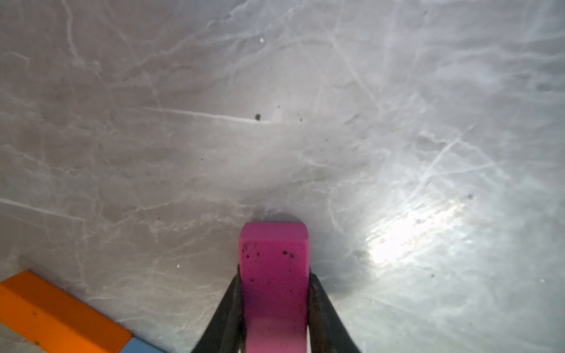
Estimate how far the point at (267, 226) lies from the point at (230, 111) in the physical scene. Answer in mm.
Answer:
about 52 millimetres
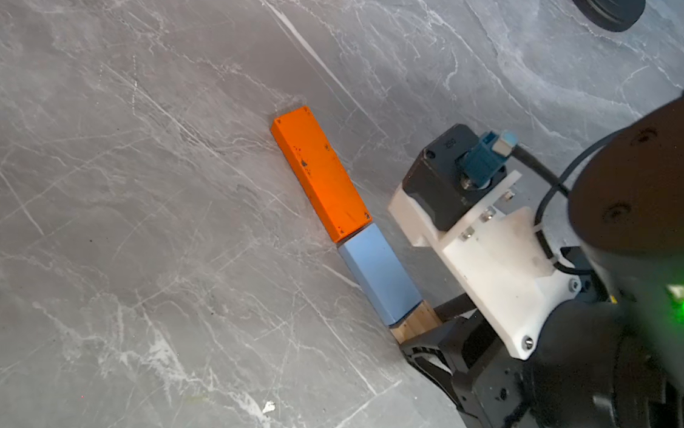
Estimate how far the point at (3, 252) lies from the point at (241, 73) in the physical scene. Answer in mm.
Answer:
about 180 millimetres
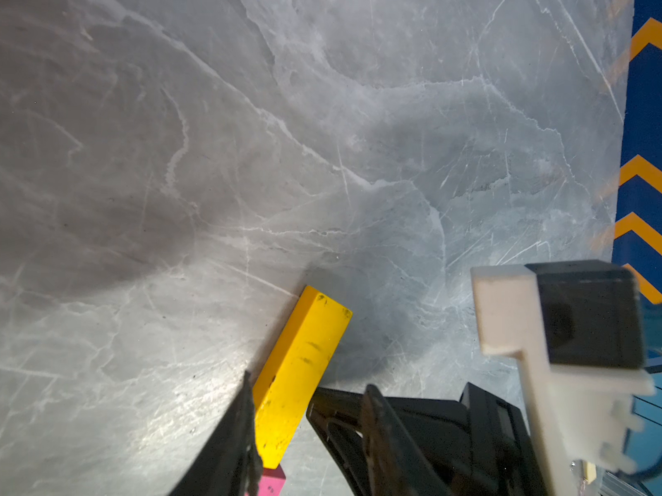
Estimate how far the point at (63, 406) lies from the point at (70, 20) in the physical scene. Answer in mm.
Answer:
about 139 millimetres
